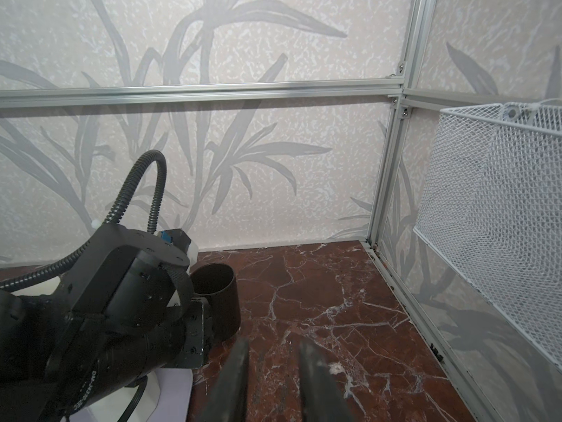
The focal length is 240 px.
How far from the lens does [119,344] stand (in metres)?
0.183

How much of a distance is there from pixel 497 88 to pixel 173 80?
58.3cm

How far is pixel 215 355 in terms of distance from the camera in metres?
0.421

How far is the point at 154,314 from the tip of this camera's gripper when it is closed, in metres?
0.136

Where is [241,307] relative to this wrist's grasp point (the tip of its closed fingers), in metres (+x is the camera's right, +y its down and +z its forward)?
(-0.081, 0.143, 0.413)

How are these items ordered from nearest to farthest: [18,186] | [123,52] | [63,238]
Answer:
[123,52] → [18,186] → [63,238]

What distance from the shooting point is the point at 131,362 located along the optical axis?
191 mm

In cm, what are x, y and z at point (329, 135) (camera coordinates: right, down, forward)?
(12.1, -17.8, 60.7)

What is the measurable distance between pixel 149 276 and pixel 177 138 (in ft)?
1.534

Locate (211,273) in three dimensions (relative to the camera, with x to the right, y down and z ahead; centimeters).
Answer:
(-12.5, 10.5, 42.2)

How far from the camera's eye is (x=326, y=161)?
2.094ft

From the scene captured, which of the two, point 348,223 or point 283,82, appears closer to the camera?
point 283,82

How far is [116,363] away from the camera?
0.580 ft

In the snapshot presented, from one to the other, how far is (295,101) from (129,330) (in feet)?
1.727

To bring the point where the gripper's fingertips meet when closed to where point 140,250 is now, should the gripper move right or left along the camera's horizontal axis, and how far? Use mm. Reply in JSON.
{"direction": "left", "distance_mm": 100}

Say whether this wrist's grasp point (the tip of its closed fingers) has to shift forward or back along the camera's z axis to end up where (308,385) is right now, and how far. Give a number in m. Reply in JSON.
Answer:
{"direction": "back", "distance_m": 0.024}

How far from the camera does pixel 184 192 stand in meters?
0.627

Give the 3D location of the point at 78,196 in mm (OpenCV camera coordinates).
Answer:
(-525, -35, 594)

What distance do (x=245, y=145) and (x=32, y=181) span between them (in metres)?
0.533

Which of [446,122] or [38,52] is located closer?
[446,122]

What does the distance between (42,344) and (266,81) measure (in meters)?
0.536

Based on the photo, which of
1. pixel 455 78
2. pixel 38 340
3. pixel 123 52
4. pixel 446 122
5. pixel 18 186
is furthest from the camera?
pixel 18 186

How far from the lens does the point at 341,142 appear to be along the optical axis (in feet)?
2.032

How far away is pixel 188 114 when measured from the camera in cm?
54.5

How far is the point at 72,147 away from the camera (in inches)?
21.33

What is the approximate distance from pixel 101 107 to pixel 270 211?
46.0 centimetres

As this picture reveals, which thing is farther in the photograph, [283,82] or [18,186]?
[18,186]
